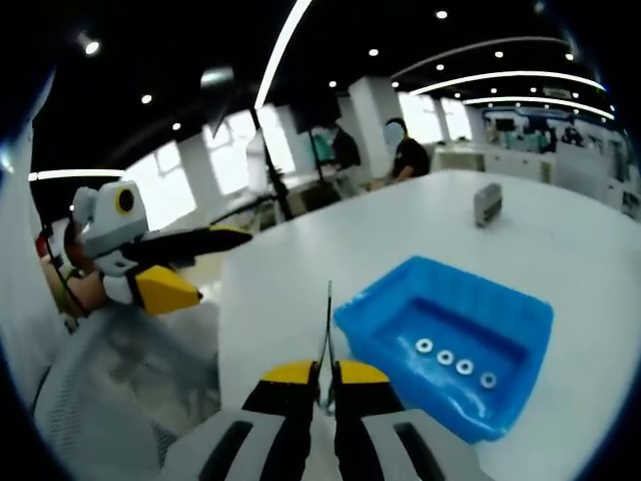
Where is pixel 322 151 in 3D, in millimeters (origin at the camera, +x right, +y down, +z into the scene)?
(-14, -865, 1634)

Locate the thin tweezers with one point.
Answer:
(327, 327)

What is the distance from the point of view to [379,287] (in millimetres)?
200

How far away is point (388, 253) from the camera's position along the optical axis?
358mm

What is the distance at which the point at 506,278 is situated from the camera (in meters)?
0.21

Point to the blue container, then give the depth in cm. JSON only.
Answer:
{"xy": [451, 340], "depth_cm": 16.7}

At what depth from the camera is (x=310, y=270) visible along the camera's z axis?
0.38 meters

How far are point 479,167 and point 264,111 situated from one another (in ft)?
12.98

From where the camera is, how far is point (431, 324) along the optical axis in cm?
19.4

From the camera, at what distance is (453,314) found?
7.44 inches

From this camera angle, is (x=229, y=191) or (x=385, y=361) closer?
(x=385, y=361)

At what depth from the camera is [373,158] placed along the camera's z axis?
3750mm

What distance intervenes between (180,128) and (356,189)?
3.59m

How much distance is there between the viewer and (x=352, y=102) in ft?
11.98

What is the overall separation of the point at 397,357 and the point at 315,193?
2463 mm

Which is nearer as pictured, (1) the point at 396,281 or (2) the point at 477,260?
(1) the point at 396,281

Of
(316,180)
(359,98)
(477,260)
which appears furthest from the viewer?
(359,98)

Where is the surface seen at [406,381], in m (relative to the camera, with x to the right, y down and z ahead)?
(0.058, 0.089, 0.123)

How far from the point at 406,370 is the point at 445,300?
115 mm
